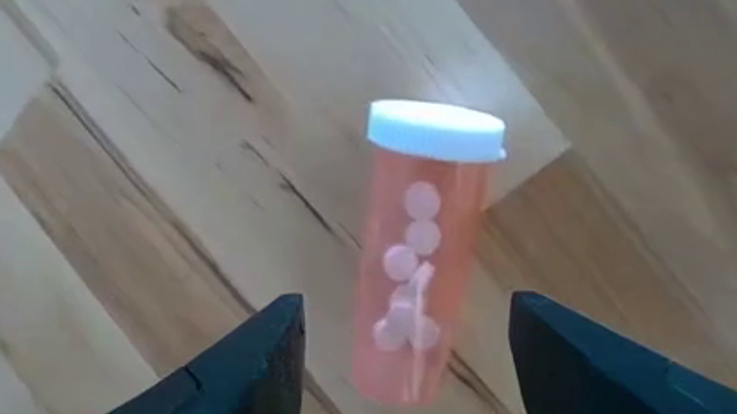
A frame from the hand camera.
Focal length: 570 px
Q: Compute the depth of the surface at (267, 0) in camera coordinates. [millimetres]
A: roughly 132 mm
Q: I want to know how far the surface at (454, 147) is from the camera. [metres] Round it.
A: roughly 0.10 m
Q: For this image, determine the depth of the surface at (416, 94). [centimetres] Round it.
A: roughly 13 cm
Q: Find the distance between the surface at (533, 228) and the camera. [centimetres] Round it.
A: roughly 13 cm
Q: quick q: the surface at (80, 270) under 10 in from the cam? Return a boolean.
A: true
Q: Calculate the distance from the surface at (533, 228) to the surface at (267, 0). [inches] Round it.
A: roughly 3 in
